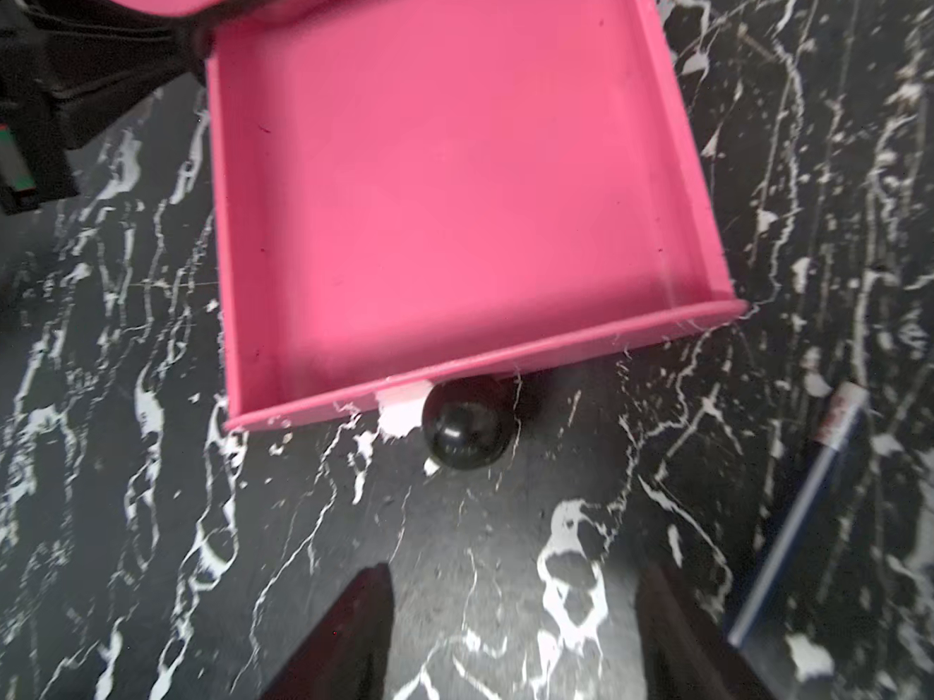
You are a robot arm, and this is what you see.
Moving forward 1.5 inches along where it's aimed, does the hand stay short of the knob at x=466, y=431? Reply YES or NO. YES.
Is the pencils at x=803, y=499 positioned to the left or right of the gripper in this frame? right
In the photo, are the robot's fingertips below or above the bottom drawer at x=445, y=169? Below.
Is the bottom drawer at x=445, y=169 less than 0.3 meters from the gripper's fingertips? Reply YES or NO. YES.
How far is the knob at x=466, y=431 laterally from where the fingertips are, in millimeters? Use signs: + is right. -17
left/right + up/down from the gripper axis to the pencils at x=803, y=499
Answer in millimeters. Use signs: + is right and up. (85, -20)
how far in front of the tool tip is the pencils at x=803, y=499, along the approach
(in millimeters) 43
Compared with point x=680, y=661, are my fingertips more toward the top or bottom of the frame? Top.
